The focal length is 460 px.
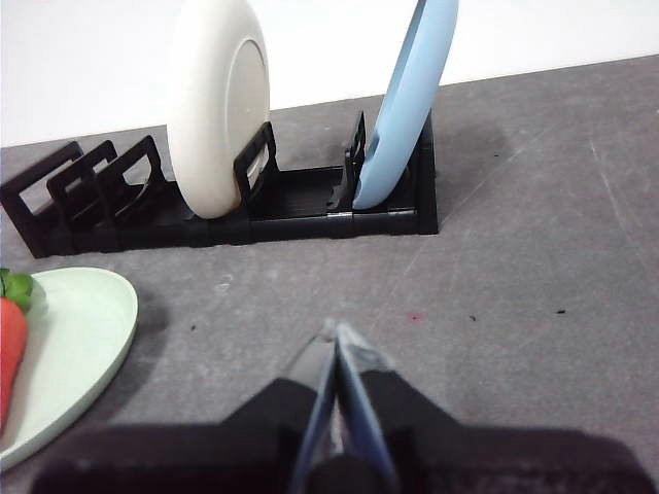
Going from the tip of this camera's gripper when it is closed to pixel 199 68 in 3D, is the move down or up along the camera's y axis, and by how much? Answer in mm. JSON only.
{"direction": "up", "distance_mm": 147}

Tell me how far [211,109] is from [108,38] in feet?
1.733

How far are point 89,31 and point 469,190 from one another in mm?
655

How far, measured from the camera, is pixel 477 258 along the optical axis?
345 mm

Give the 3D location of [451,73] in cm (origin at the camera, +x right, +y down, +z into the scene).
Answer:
(17.5, -26.4, 71.5)

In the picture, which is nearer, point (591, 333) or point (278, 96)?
point (591, 333)

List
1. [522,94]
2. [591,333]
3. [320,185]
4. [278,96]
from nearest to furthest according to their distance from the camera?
[591,333]
[320,185]
[522,94]
[278,96]

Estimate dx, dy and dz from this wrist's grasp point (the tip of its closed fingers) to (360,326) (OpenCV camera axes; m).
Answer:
(0.015, 0.028, 0.173)

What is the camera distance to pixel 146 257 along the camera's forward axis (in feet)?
1.415

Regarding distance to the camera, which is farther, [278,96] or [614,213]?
[278,96]

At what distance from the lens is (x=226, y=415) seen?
0.265m

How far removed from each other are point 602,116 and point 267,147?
1.216 ft

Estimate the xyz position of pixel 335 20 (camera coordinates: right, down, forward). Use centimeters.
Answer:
(-0.4, -33.4, 68.9)

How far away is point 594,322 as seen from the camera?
0.274 meters

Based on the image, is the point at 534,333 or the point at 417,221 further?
the point at 417,221

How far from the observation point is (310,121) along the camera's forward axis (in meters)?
0.683

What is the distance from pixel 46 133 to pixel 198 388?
75.2 centimetres

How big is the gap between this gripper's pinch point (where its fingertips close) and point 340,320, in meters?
0.183

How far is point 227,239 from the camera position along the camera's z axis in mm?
423

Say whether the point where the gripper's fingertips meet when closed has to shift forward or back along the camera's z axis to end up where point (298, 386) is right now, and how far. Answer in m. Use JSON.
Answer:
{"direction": "back", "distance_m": 0.041}

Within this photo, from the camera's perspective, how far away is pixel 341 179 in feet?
1.567

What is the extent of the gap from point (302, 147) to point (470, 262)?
327 millimetres

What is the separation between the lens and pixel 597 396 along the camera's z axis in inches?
9.22

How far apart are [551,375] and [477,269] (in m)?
0.101

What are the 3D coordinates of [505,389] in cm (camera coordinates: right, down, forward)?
(8.9, 7.7, 24.8)

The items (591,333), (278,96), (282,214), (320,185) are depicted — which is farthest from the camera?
(278,96)

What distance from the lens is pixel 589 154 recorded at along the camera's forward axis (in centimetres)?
44.9
